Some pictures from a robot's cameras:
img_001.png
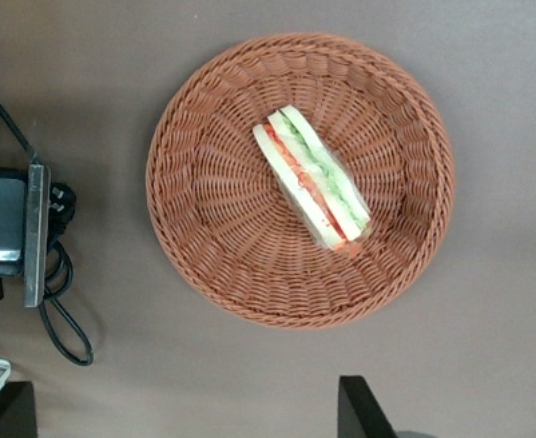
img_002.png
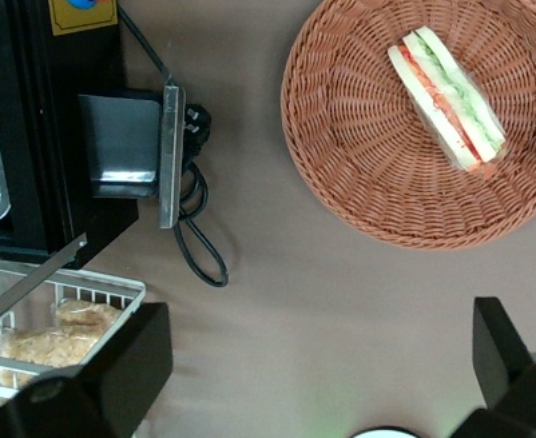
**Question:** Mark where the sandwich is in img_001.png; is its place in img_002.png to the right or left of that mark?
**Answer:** right

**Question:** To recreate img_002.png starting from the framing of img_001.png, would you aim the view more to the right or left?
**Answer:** left

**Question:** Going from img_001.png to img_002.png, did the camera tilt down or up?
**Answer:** down

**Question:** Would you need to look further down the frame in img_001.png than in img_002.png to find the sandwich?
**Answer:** yes

